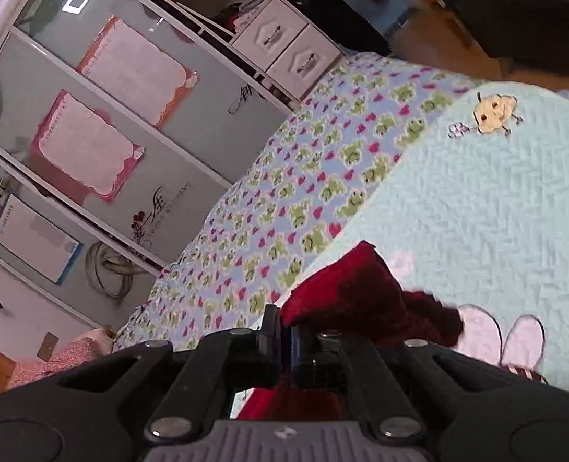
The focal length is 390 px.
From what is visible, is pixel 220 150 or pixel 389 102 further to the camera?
pixel 220 150

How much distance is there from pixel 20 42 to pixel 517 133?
7.594ft

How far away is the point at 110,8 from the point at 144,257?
4.803 feet

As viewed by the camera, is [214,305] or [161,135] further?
[161,135]

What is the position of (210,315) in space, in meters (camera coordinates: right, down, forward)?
(-0.168, 0.192, 0.858)

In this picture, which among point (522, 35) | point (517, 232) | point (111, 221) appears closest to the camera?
point (517, 232)

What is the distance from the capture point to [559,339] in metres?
0.243

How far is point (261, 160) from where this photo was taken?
1187mm

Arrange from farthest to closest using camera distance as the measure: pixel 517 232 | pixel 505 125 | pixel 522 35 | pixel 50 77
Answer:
1. pixel 50 77
2. pixel 522 35
3. pixel 505 125
4. pixel 517 232

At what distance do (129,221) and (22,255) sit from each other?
86.6 centimetres

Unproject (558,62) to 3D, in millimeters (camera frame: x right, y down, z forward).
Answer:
(773, -476, 822)

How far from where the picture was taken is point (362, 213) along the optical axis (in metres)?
0.581

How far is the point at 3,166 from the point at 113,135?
77.6 cm

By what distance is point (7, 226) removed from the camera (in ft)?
6.751

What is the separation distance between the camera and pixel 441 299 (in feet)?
1.222

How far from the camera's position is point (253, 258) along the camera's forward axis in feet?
2.745

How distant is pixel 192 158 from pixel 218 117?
0.265 m

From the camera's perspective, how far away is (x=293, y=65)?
1.858 m

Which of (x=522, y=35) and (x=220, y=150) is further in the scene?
(x=220, y=150)

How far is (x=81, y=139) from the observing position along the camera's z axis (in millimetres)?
1913

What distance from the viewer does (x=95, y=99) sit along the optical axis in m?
1.834

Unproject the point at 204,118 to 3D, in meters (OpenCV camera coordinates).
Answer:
(-0.425, -0.595, 1.979)

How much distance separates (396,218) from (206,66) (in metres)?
1.687
